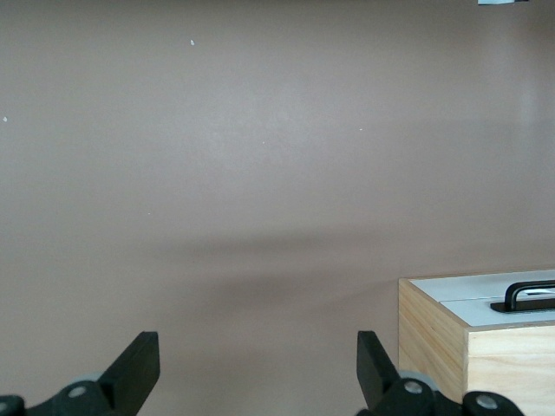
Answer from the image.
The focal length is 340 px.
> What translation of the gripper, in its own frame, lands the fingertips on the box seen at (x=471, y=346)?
Right 23.4 cm, then down 11.5 cm, then forward 21.8 cm.
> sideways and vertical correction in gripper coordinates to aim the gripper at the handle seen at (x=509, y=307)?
Right 30.8 cm, then down 8.6 cm.
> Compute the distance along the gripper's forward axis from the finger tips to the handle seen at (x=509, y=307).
About 26.3 cm.
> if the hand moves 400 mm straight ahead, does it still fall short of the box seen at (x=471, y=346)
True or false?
False.
